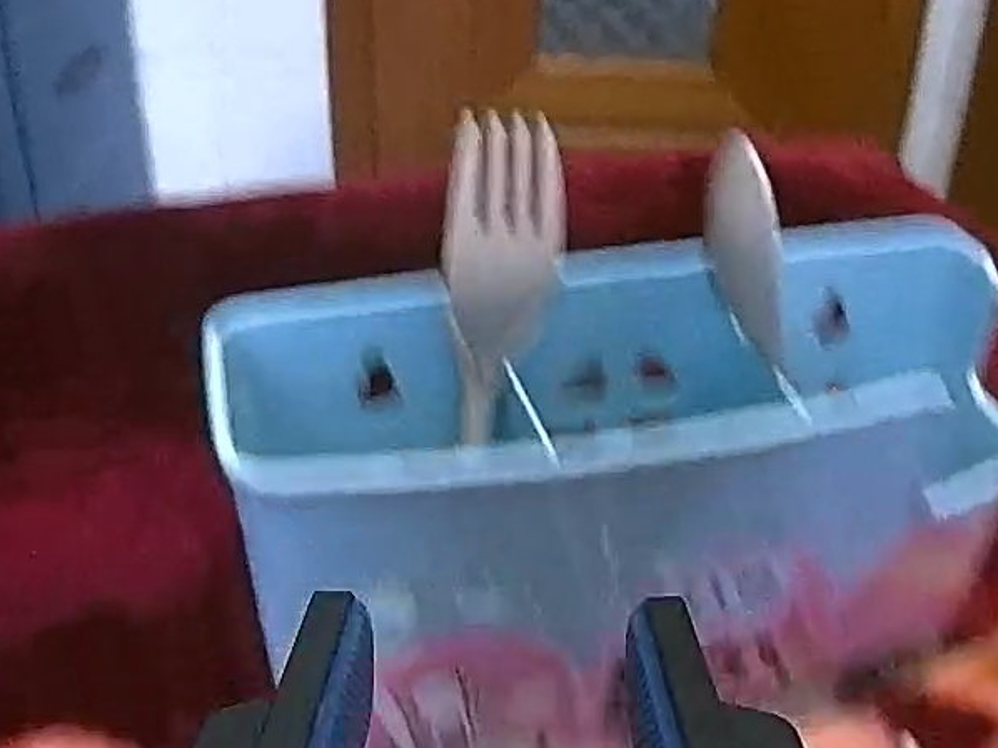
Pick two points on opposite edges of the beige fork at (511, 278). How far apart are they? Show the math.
Physical size: about 2.6 cm
Endpoints: (444, 278), (558, 278)
Size in the image = 558 - 444 = 114 px
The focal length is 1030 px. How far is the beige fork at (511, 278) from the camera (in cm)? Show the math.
Distance = focal length * physical size / size in the image = 1030 * 2.6 / 114 = 23.5 cm
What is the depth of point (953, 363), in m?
0.264
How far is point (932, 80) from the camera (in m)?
1.414
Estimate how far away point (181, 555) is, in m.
0.300
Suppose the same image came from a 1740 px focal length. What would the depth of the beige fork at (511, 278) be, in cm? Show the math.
Distance = focal length * physical size / size in the image = 1740 * 2.6 / 114 = 39.7 cm
